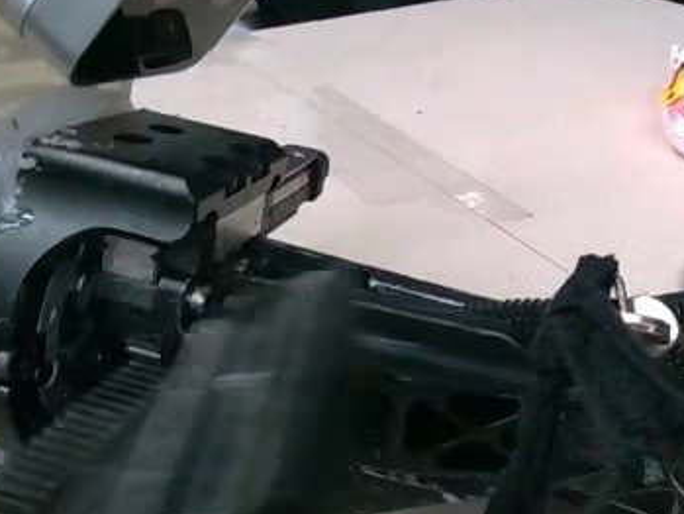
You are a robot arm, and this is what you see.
The 3D distance between the surface at (226,254) and the surface at (487,236) comes to 0.216 m.
Measured from the camera, the surface at (81,409) is 0.111 m away.
From where the picture was taken, the surface at (226,254) is about 0.123 m away.
The direct distance between the surface at (671,138) and the surface at (14,316) works out to 0.346 m.
From the surface at (108,411) to the surface at (81,409) it is 0.004 m.
The camera's distance to the surface at (445,473) comes out to 0.116 m.
From the viewpoint of this photo, the surface at (14,316) is 0.110 m away.
The camera depth at the surface at (671,138) is 0.375 m.
